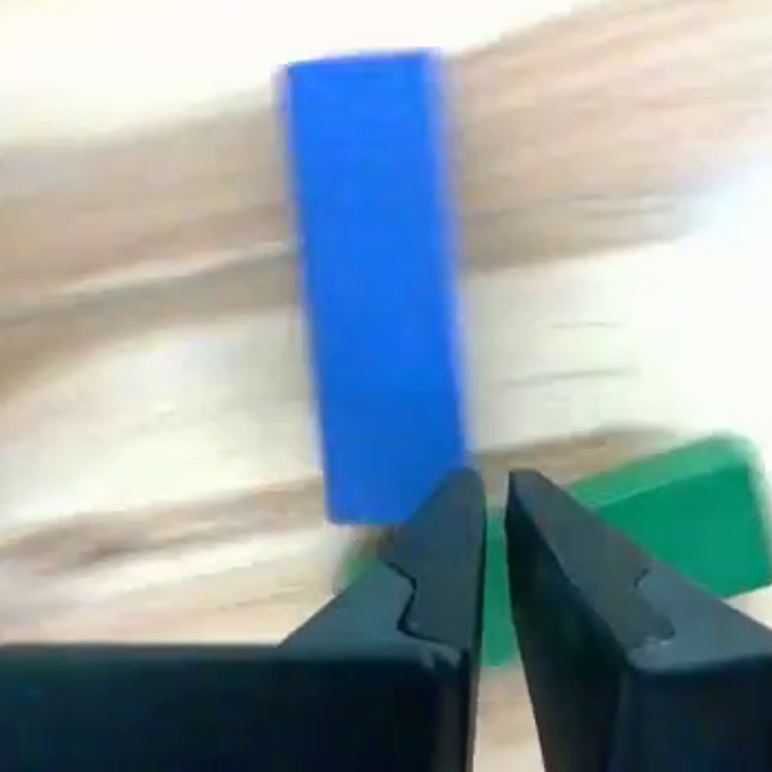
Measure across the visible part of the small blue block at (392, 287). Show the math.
Actual size ≈ 2.5 cm
Endpoints: (303, 295), (453, 283)
Size in the image = √((453 - 303)² + (295 - 283)²) = 150 px
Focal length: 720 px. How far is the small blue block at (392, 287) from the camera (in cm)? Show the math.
Depth = focal length × actual size / size in the image = 720 × 2.5 / 150 = 12.0 cm
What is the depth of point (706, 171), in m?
0.125
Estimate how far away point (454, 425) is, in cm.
11.8
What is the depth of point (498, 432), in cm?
13.6
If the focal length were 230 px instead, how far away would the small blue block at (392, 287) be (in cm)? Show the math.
Depth = focal length × actual size / size in the image = 230 × 2.5 / 150 = 3.8 cm
